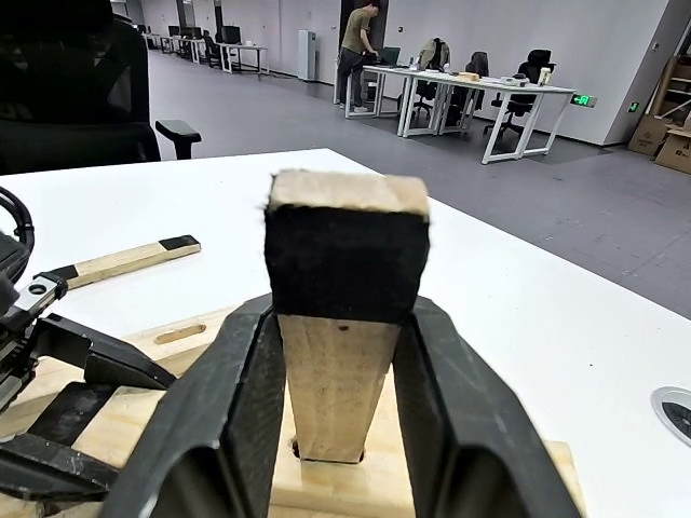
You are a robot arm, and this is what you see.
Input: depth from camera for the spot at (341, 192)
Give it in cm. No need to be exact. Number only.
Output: 7
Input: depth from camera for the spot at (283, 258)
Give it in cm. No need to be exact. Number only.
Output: 7
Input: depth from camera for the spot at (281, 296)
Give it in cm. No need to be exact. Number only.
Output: 7
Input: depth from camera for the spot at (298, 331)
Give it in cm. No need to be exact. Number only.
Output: 8
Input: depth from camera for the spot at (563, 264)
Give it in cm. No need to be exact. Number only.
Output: 40
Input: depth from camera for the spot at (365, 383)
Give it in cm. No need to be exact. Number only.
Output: 9
